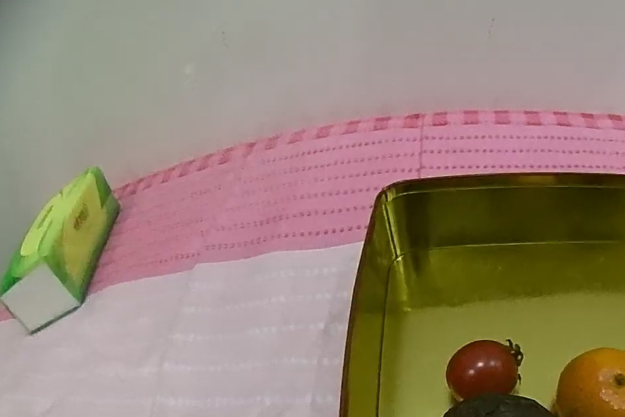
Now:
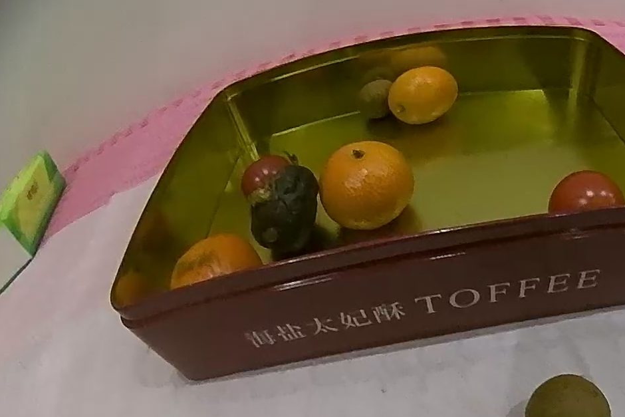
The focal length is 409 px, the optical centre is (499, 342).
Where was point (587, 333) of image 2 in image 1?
out of view
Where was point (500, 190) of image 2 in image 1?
out of view
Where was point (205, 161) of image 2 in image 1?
[369, 298]
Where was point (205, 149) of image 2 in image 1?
[368, 279]
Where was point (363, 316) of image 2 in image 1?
out of view
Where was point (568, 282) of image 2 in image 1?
out of view
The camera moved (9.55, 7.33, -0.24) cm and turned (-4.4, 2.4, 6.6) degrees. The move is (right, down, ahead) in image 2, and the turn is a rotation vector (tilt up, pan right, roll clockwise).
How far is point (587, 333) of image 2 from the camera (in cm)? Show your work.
In image 1: out of view, so can't triangulate
Depth ≈ 14.7 cm
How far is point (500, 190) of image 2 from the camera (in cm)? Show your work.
In image 1: out of view, so can't triangulate
Depth ≈ 18.4 cm
